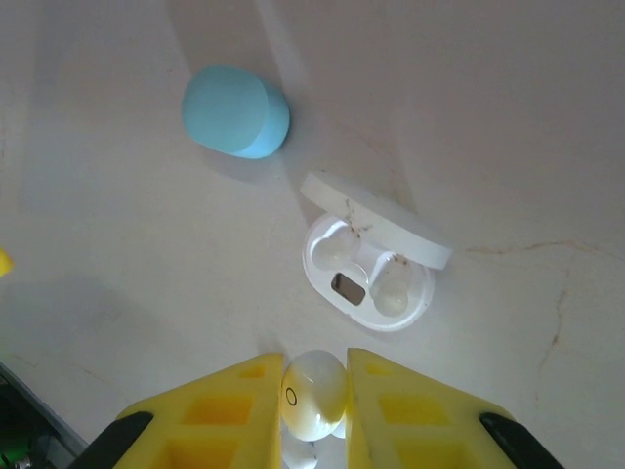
Relative to the camera, the glossy bud seen at [312, 396] sits at a depth of three inches.
From the lens, the case seen at [363, 269] is about six inches away.
The distance between the lens and pixel [513, 276] is six inches.
The depth at pixel [354, 138] is seven inches.
Out of pixel [143, 268] and pixel [232, 79], closest to the camera is pixel [232, 79].
